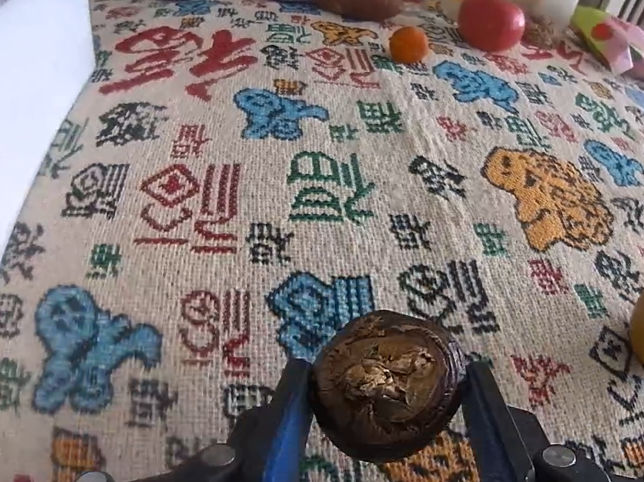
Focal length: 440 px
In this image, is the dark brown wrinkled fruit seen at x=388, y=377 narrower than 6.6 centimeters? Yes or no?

yes

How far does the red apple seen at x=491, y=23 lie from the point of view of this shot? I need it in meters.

0.369 meters

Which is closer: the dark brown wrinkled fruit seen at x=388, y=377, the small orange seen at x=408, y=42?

the dark brown wrinkled fruit

